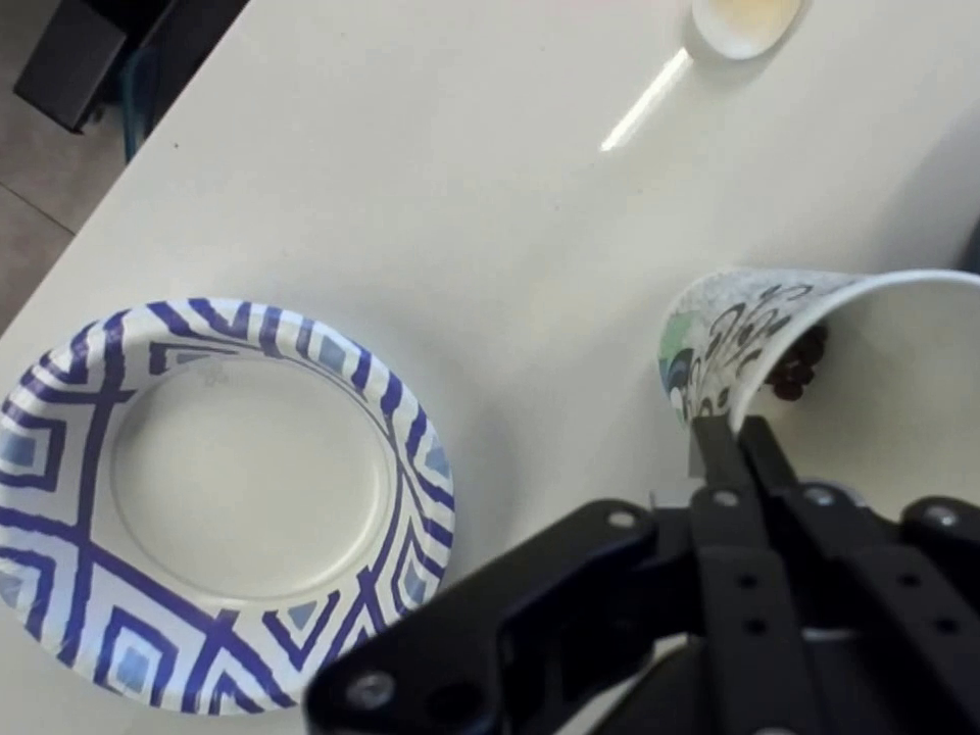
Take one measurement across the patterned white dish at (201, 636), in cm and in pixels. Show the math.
True size ≈ 14.5 cm
Edge pixels: (35, 638), (379, 361)
Apparent size = √((379 − 35)² + (638 − 361)²) = 442 px
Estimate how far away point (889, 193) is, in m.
0.297
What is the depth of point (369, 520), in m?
0.291
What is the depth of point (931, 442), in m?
0.213
